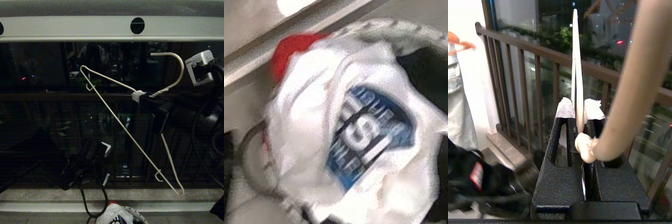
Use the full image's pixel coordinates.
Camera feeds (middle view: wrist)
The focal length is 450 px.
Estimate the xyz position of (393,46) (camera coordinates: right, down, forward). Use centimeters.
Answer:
(9.7, -11.3, 80.9)

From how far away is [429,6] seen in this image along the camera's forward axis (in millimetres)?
1070

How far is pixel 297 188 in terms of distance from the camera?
0.641 m

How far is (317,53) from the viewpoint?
28.01 inches

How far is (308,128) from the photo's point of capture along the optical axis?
646 millimetres

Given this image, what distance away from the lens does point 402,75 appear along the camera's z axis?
28.67 inches

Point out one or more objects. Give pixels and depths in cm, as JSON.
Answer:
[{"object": "white garment", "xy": [364, 145], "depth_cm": 63.3}]

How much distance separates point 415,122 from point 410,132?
0.024m

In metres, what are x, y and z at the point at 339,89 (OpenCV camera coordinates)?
(0.003, -0.033, 0.662)

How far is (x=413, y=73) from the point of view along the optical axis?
78.7 cm

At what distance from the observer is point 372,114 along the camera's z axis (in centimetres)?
65.7

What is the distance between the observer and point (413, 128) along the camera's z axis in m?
0.670
